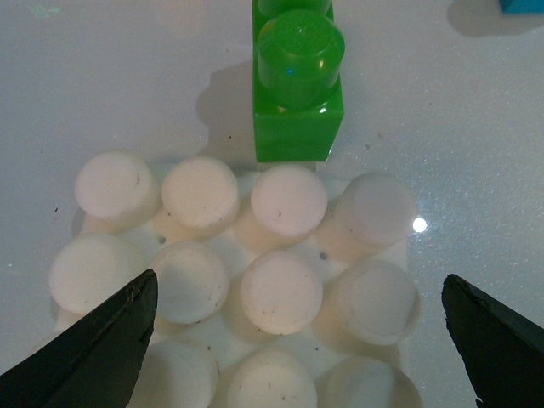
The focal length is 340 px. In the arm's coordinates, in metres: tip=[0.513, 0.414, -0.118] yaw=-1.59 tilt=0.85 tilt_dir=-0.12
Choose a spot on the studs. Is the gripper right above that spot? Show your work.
Studs: pixel (280, 290)
Going straight down, the gripper lands at: (291, 287)
Offset right in the picture ~ -0.003 m
Offset up in the picture ~ 0.000 m
Picture right, in the arm's axes = (cos(yaw), sin(yaw)) = (cos(-1.59), sin(-1.59)) = (-0.019, -1.000)
Picture up, in the arm's axes = (-sin(yaw), cos(yaw)) = (1.000, -0.019)
Move = offset right * picture right + offset up * picture up = -0.003 * (-0.019, -1.000) + 0.000 * (1.000, -0.019) = (0.000, 0.003) m
Target = tip + move = (0.513, 0.414) + (0.000, 0.003) = (0.513, 0.417) m
Length of the move = sqrt(0.000**2 + 0.003**2) = 0.003 m
Lined up (within 0.02 m)? 0.003 < 0.02, so yes
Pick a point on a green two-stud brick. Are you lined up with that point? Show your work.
Green two-stud brick: pixel (297, 85)
Going straight down, the gripper lands at: (291, 287)
Offset right in the picture ~ -0.001 m
Offset up in the picture ~ 0.062 m
Picture right, in the arm's axes = (cos(yaw), sin(yaw)) = (cos(-1.59), sin(-1.59)) = (-0.019, -1.000)
Picture up, in the arm's axes = (-sin(yaw), cos(yaw)) = (1.000, -0.019)
Move = offset right * picture right + offset up * picture up = -0.001 * (-0.019, -1.000) + 0.062 * (1.000, -0.019) = (0.062, 0.000) m
Target = tip + move = (0.513, 0.414) + (0.062, 0.000) = (0.575, 0.414) m
Length of the move = sqrt(0.062**2 + 0.000**2) = 0.062 m
Lined up (within 0.02 m)? 0.062 >= 0.02, so no
